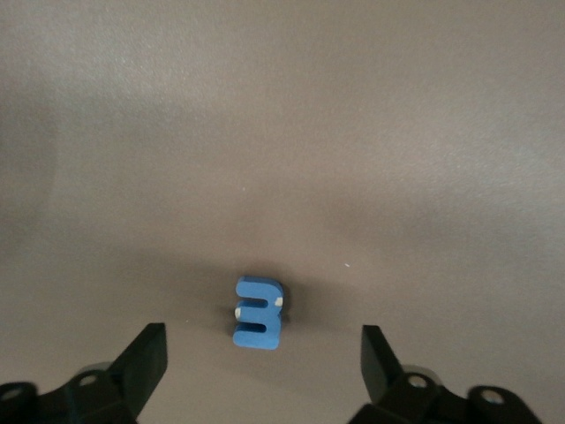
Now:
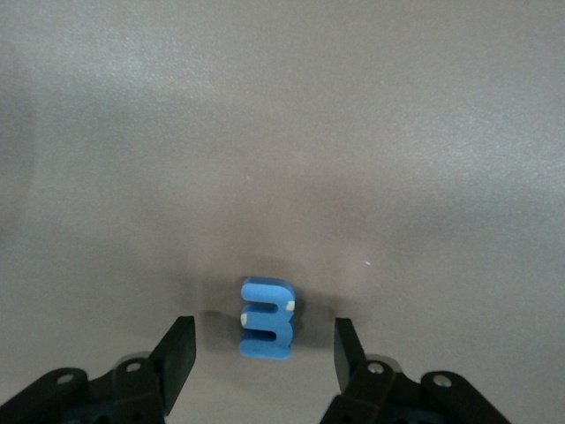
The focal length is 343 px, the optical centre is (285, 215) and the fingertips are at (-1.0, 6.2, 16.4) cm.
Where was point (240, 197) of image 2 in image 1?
[236, 206]
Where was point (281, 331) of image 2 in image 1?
[270, 324]
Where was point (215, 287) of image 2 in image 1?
[213, 283]
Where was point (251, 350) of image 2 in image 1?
[243, 340]
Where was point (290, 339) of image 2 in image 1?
[278, 331]
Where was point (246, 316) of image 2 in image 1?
[240, 310]
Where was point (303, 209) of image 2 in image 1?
[291, 217]
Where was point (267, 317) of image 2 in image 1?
[258, 311]
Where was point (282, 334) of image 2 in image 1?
[271, 326]
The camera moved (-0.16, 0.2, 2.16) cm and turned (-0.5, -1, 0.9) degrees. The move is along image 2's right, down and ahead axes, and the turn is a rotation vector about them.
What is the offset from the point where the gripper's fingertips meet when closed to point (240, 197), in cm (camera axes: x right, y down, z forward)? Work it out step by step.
Match in image 1: (236, 206)
Lens distortion: small
With the camera's turn undone = (236, 206) rotated by (0.5, 1, -0.9) degrees = (242, 204)
Parallax in y = 204 − 197 = 7 px, too small to triangulate
Depth by eye ≈ 14.8 cm
Right of the camera = (x − centre x) × depth ÷ focal length = (240 − 285) × 14.8 ÷ 343 = -1.9 cm
Down from the camera = (y − centre y) × depth ÷ focal length = (197 − 215) × 14.8 ÷ 343 = -0.8 cm
From the fingertips = (right, down, depth) − fingertips = (-1.9, -0.8, 14.8) − (-1.0, 6.2, 16.4) = (-0.9, -7.0, -1.6) cm
Is that point where the fingertips would close? no
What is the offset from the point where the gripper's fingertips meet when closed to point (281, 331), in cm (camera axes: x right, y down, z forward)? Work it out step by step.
Match in image 1: (270, 324)
Lens distortion: small
With the camera's turn undone = (270, 324) rotated by (0.5, 1, -0.9) degrees = (278, 321)
Parallax in y = 321 − 331 = -10 px
Pixels from centre = 321 − 215 = 106 px
Depth = (focal length × move down − pixels from centre × move ahead) ÷ parallax = (343 × 0.2 − 106 × 2.16) ÷ (-10) = (68.6 − 228.96) ÷ (-10) = -160.36 ÷ (-10) = 16.0 cm
Right of the camera = (x − centre x) × depth ÷ focal length = (281 − 285) × 16.0 ÷ 343 = -0.2 cm
Down from the camera = (y − centre y) × depth ÷ focal length = (331 − 215) × 16.0 ÷ 343 = 5.4 cm
From the fingertips = (right, down, depth) − fingertips = (-0.2, 5.4, 16.0) − (-1.0, 6.2, 16.4) = (0.8, -0.8, -0.4) cm
Is that point where the fingertips would close? yes
